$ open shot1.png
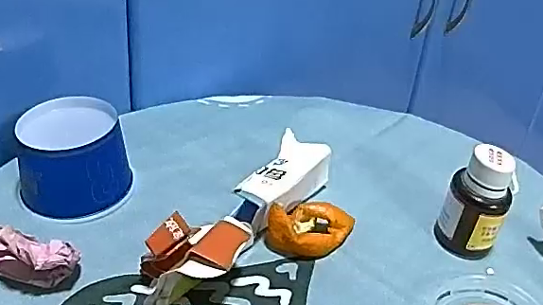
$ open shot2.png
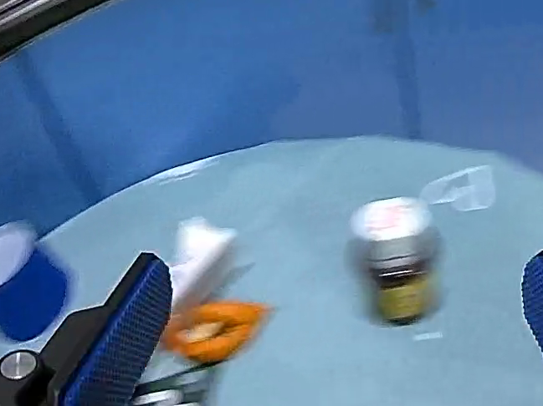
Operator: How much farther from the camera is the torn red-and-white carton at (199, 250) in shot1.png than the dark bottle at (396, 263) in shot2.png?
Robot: 56 mm
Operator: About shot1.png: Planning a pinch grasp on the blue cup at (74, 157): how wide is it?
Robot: 72 mm
